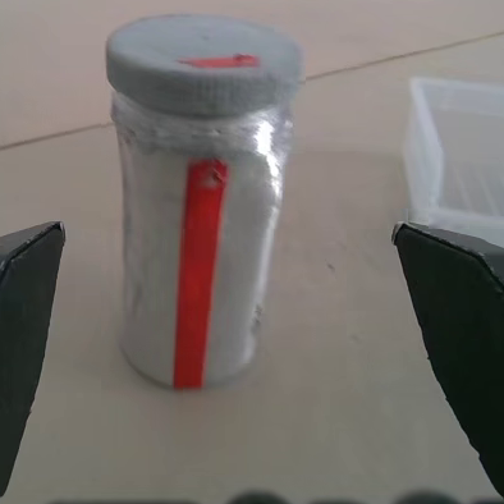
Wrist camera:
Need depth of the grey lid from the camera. 127 millimeters
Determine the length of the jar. 122 millimeters
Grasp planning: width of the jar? 48 millimeters
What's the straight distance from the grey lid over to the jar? 45 millimeters
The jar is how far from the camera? 144 millimeters
